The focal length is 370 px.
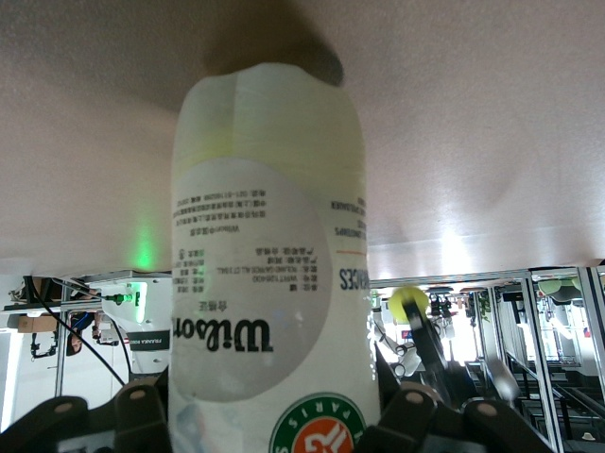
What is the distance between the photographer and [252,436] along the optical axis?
0.094m

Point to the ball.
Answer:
[397,305]

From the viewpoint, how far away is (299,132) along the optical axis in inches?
4.37

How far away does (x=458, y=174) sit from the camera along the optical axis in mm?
256

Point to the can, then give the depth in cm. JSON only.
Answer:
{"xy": [268, 256], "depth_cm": 10.3}

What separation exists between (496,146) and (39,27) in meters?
0.218

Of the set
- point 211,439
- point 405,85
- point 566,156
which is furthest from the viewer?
point 566,156

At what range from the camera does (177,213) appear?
0.380ft

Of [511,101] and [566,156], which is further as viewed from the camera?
[566,156]

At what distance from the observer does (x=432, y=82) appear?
0.483 ft

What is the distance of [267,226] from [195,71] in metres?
0.069

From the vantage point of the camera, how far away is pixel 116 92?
5.55 inches

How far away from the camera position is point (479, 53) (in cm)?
13.1

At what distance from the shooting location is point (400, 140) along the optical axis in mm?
198

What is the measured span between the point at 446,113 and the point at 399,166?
6.5 cm

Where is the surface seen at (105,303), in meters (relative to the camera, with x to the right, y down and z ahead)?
(-0.416, 0.152, 0.757)

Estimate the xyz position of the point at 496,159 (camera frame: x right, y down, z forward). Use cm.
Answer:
(12.2, -4.6, 23.2)

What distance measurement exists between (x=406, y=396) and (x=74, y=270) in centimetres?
67.6

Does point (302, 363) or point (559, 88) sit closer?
point (302, 363)
